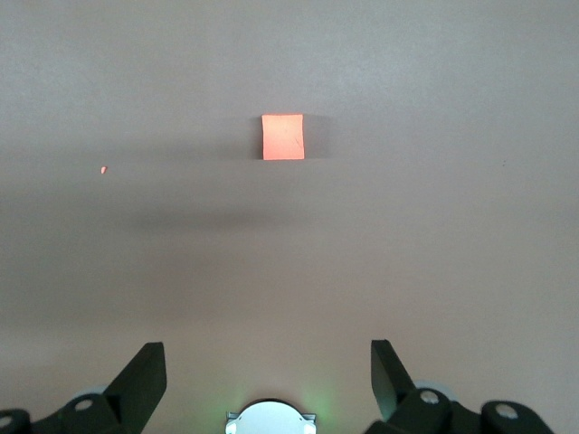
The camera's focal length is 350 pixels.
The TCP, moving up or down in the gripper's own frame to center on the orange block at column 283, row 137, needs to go 13.5 centimetres up.
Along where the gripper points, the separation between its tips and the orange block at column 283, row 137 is 35.5 centimetres.
